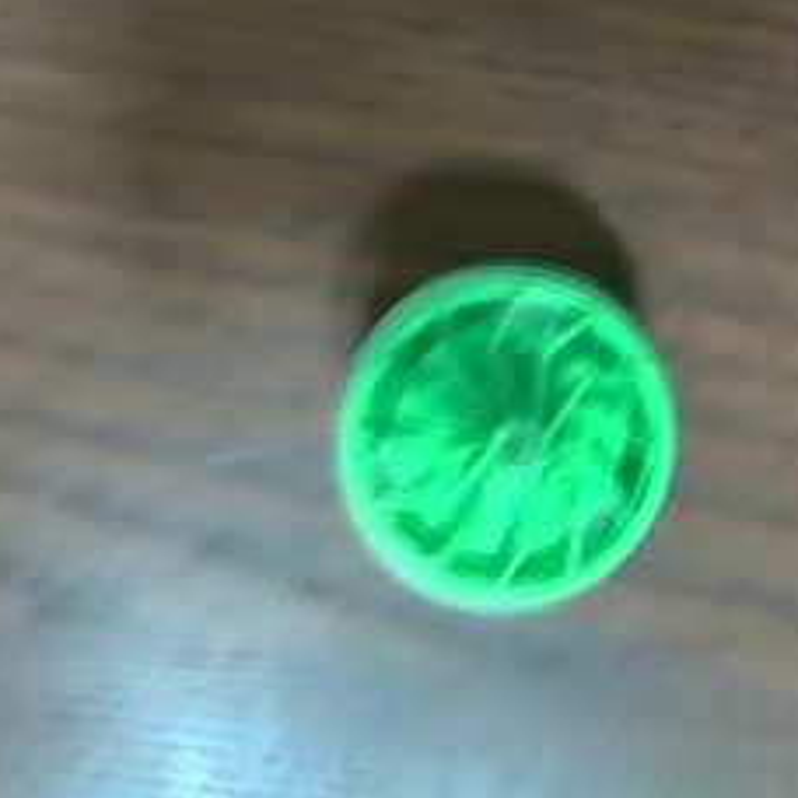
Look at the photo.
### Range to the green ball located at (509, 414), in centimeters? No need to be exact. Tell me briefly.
It's roughly 17 centimeters from the lens.

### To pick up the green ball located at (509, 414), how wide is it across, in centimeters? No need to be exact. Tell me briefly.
Around 5 centimeters across.

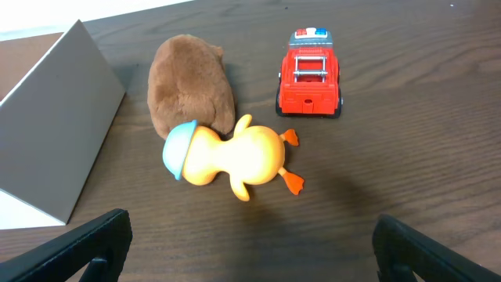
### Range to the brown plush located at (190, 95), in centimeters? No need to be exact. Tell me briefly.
It's roughly 23 centimeters from the lens.

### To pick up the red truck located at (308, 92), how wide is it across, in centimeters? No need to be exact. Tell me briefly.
Around 5 centimeters across.

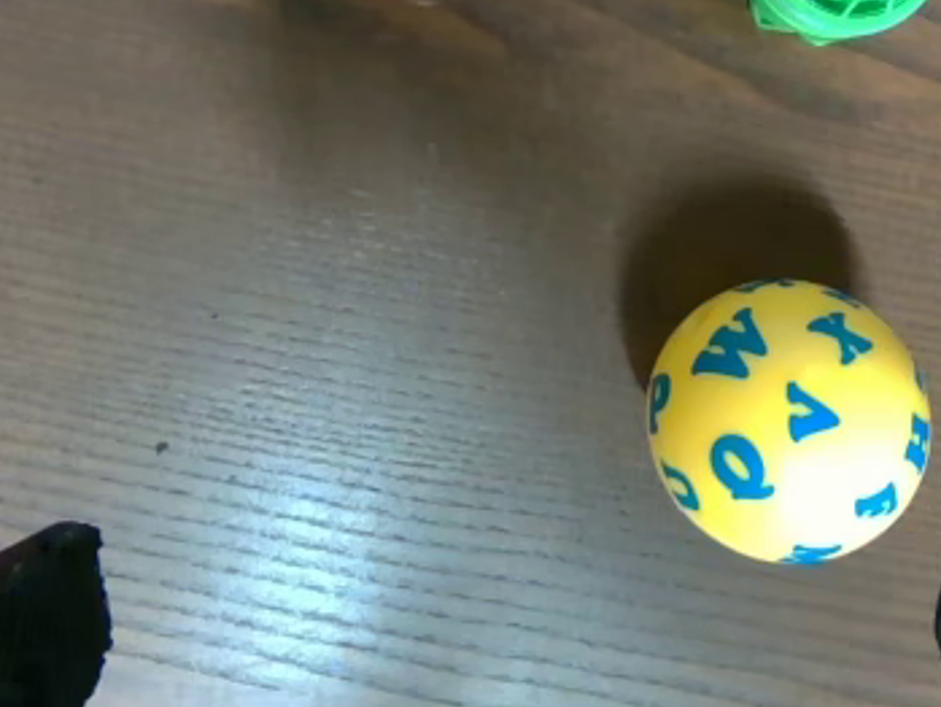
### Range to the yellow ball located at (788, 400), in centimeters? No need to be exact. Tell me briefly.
It's roughly 18 centimeters from the lens.

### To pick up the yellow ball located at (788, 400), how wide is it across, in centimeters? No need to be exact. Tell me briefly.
Around 6 centimeters across.

